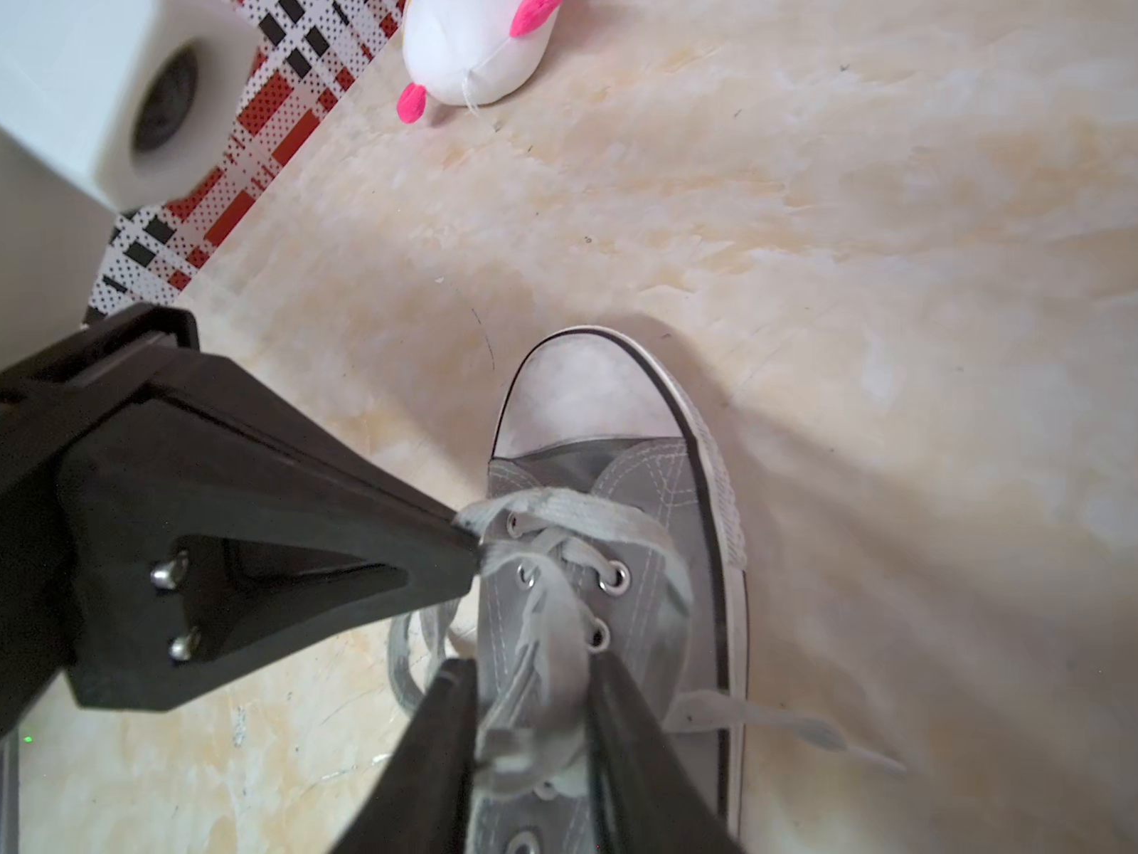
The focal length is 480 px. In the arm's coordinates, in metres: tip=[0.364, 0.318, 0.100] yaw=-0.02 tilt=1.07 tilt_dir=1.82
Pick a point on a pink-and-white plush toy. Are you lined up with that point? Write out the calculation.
Pink-and-white plush toy: pixel (474, 52)
Spot straight below the gripper: (526, 692)
Error right in the image ≈ -0.050 m
Error up in the image ≈ 0.341 m
Image right, in the arm's axes = (cos(yaw), sin(yaw)) = (cos(-0.02), sin(-0.02)) = (1.000, -0.020)
Image up, in the arm's axes = (-sin(yaw), cos(yaw)) = (0.020, 1.000)
Move = error right * image right + error up * image up = -0.050 * (1.000, -0.020) + 0.341 * (0.020, 1.000) = (-0.043, 0.342) m
New position = tip + move = (0.364, 0.318) + (-0.043, 0.342) = (0.321, 0.660) m
Distance to move = sqrt((-0.043)^2 + 0.342^2) = 0.345 m
Lined up (within 0.02 m)? 0.345 >= 0.02, so no
